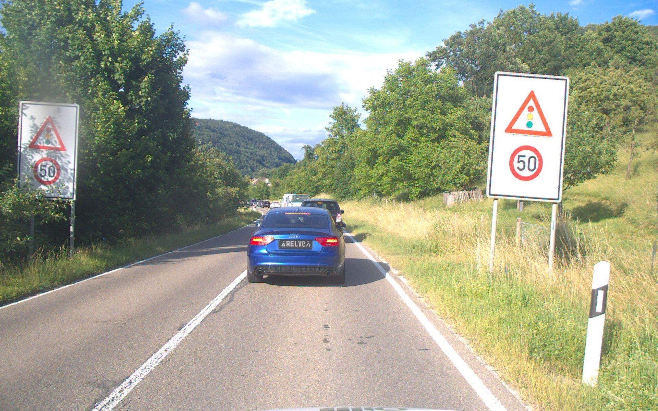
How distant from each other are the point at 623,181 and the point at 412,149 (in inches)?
716

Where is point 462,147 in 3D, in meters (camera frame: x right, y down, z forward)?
(8.60, -3.48, 37.07)

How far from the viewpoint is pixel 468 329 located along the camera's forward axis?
260 inches

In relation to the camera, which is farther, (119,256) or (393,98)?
(393,98)

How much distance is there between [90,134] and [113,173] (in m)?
1.19

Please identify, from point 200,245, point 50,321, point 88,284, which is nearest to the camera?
point 50,321

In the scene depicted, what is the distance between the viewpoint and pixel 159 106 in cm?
1846

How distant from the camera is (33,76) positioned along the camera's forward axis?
14929mm

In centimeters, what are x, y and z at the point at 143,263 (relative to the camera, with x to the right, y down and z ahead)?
(-457, 140, 1321)

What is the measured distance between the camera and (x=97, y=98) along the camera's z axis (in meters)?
17.0

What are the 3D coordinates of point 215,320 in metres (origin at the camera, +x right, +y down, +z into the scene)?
(-1.52, 1.44, 7.04)

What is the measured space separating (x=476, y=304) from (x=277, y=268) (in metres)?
3.49

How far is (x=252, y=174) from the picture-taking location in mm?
54644

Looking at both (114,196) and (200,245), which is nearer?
(114,196)

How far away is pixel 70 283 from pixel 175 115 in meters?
10.4

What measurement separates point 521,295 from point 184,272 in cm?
696

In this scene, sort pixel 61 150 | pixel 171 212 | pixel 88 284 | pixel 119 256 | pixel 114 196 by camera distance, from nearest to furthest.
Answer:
pixel 88 284, pixel 61 150, pixel 119 256, pixel 114 196, pixel 171 212

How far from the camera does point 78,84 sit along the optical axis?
16759 mm

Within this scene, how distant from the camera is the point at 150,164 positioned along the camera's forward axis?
1656cm

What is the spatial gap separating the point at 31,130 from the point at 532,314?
10791 millimetres

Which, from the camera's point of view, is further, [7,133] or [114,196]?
[114,196]

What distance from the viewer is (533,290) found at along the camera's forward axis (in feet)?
28.2

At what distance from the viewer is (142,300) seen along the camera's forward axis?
8338 millimetres
